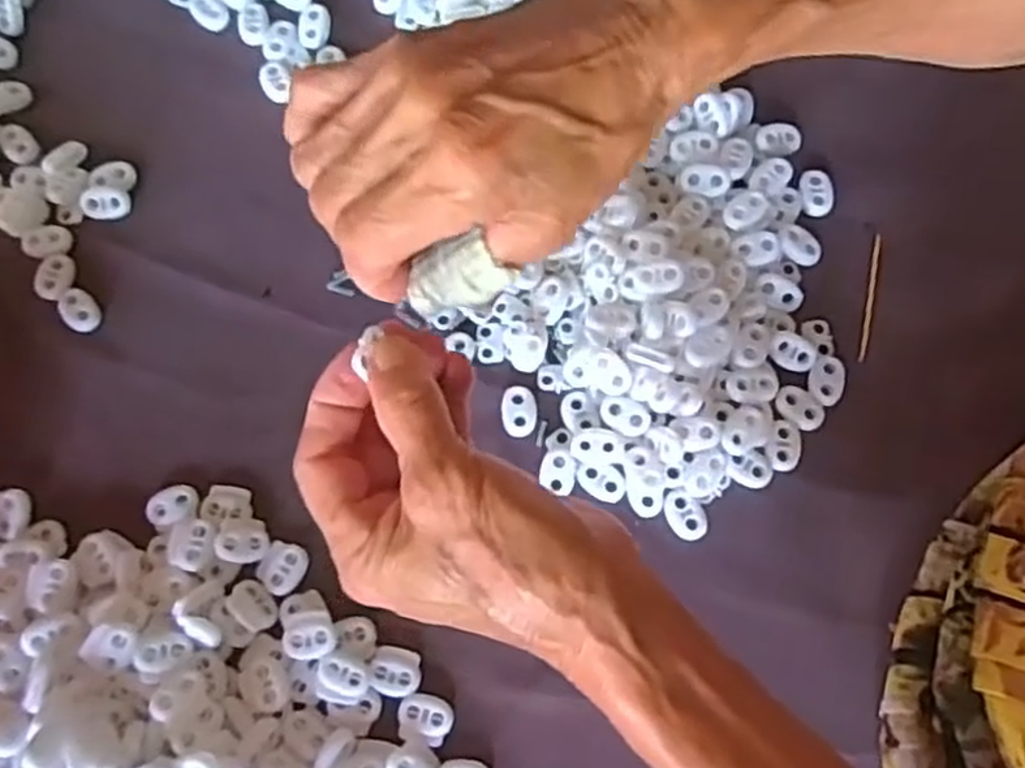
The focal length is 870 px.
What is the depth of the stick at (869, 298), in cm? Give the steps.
Opposite edges: (879, 233), (861, 363)
Real size ≈ 6.1 cm
Size in the image = √((879 - 861)² + (363 - 233)²) = 131 px
Distance from the camera = focal length · real size / size in the image = 870 · 6.1 / 131 = 40.5 cm
